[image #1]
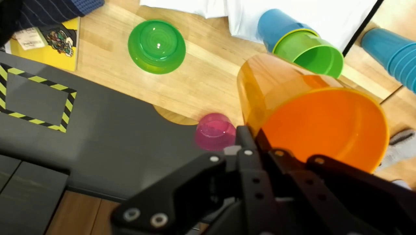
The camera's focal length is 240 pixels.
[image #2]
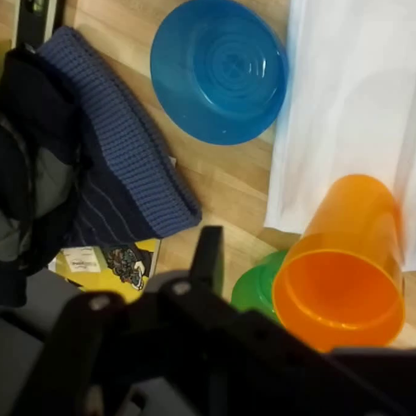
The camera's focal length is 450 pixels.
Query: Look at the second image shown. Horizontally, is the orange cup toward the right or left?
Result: right
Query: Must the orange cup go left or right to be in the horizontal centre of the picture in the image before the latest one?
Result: left
